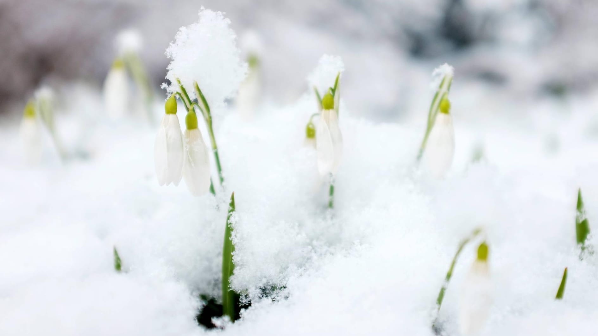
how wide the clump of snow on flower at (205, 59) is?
1 inch.
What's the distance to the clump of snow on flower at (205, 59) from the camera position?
6 inches.
